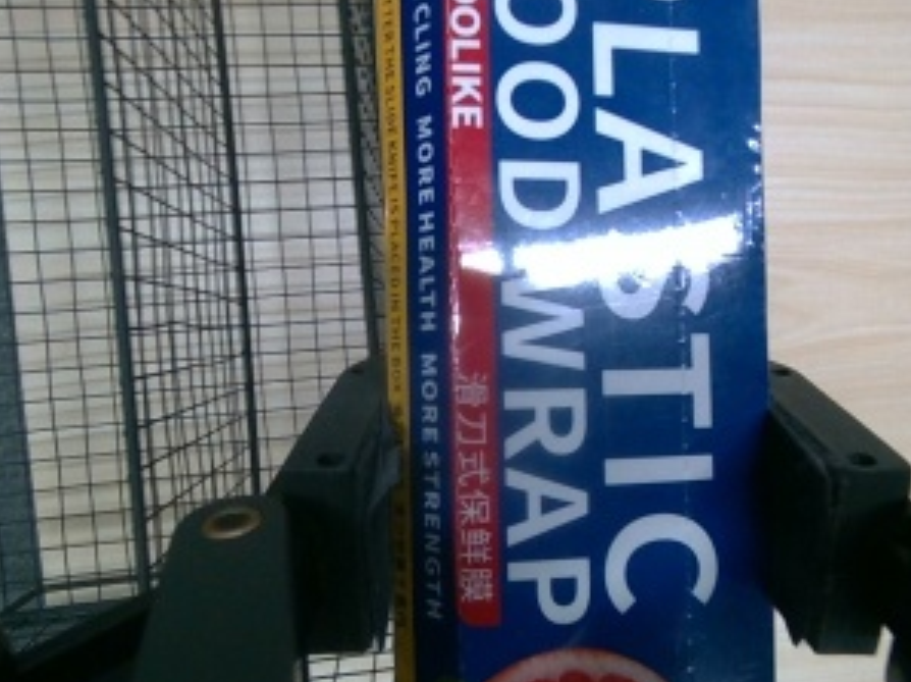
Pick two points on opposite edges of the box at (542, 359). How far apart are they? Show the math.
Physical span ≈ 4.7 cm
Endpoints: (391, 363), (767, 355)
Span in the image = sqrt((767 - 391)^2 + (363 - 355)^2) = 376 px
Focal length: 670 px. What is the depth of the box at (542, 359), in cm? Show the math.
Depth = focal length * physical span / span in the image = 670 * 4.7 / 376 = 8.4 cm
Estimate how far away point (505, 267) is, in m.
0.078
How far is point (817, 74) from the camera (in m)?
0.362
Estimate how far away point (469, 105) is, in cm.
7.8
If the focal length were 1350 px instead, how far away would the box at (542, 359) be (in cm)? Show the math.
Depth = focal length * physical span / span in the image = 1350 * 4.7 / 376 = 16.9 cm
